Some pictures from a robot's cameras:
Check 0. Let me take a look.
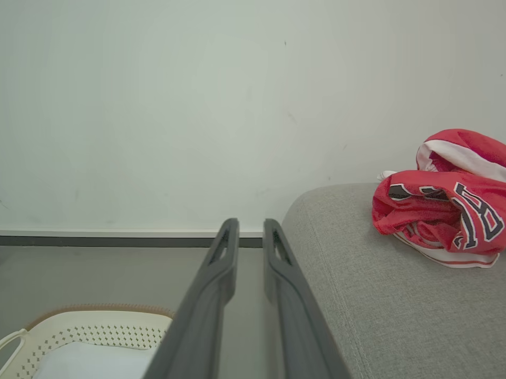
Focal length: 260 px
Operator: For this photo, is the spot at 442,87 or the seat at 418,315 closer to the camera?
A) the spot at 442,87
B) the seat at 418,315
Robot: B)
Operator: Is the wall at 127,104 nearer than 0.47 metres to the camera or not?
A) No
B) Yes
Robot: A)
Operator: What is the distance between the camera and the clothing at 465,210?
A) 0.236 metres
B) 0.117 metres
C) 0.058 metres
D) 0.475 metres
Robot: A)
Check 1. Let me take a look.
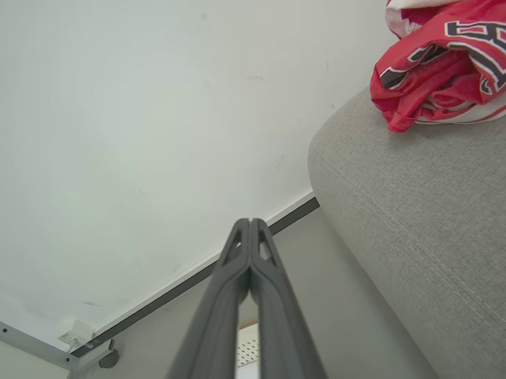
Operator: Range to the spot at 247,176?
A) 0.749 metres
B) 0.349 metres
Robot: A)
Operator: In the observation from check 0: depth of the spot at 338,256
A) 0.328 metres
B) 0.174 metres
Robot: A)
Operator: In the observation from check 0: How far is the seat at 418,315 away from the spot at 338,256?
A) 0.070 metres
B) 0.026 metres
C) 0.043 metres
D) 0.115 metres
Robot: D)
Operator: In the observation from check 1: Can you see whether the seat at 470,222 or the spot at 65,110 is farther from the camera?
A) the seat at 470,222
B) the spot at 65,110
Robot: B)
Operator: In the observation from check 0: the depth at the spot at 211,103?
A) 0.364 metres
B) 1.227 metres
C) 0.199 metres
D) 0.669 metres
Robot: D)
